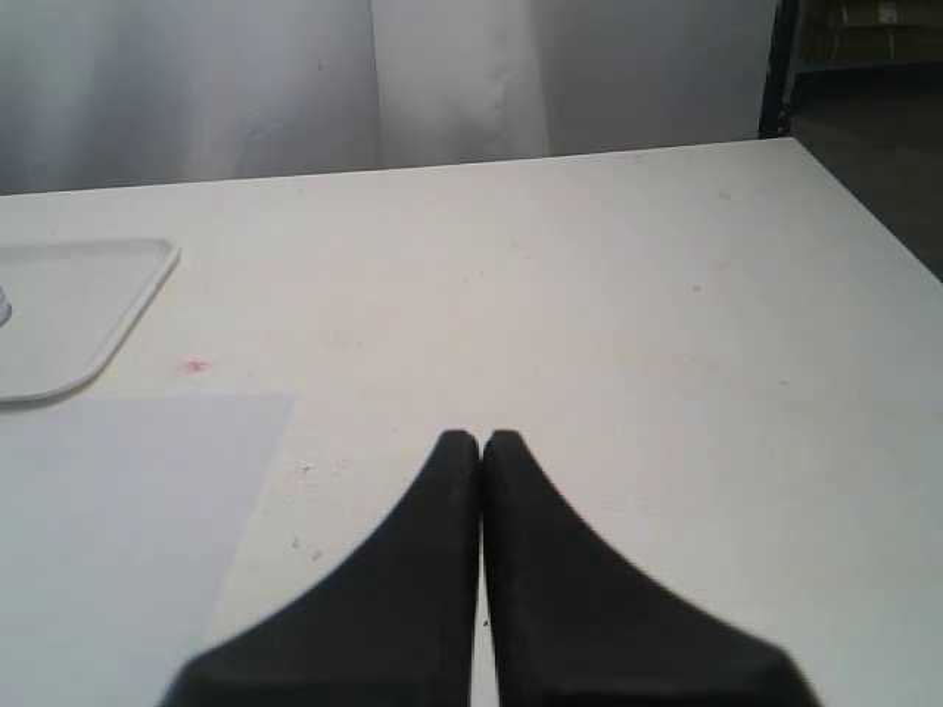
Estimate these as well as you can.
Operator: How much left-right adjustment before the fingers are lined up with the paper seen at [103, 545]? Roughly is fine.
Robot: 17 centimetres left
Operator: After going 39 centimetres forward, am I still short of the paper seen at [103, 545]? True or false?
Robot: false
